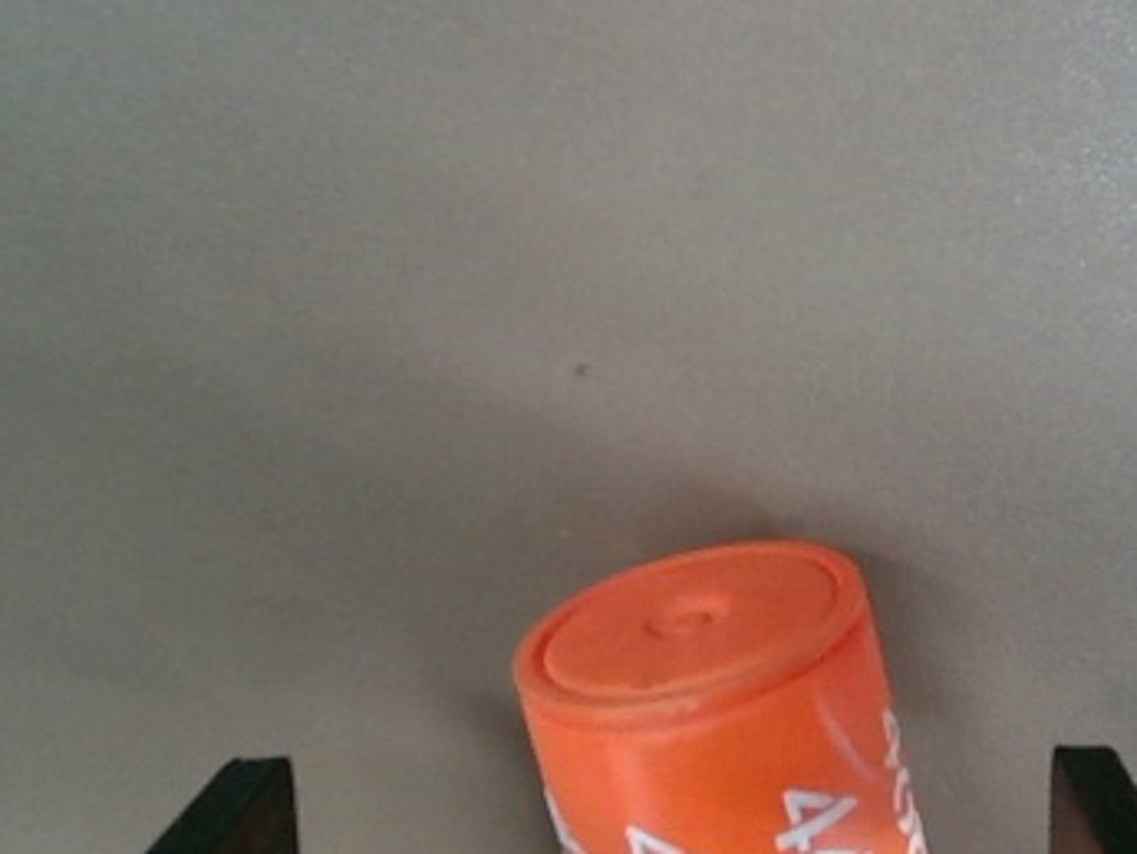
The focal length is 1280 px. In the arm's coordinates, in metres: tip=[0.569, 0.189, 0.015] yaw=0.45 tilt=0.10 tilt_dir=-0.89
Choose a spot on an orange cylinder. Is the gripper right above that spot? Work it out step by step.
Orange cylinder: pixel (746, 812)
Going straight down, the gripper lands at: (681, 781)
Offset right in the image ≈ 0.008 m
Offset up in the image ≈ 0.007 m, ignoring height (the point only appears below the landing spot because of the viewpoint)
Image right, in the arm's axes = (cos(yaw), sin(yaw)) = (cos(0.45), sin(0.45)) = (0.900, 0.435)
Image up, in the arm's axes = (-sin(yaw), cos(yaw)) = (-0.435, 0.900)
Move = offset right × image right + offset up × image up = 0.008 × (0.900, 0.435) + 0.007 × (-0.435, 0.900) = (0.004, 0.010) m
Target = tip + move = (0.569, 0.189) + (0.004, 0.010) = (0.573, 0.199) m
Length of the move = √(0.004² + 0.010²) = 0.011 m
Lined up (within 0.02 m)? 0.011 < 0.02, so yes
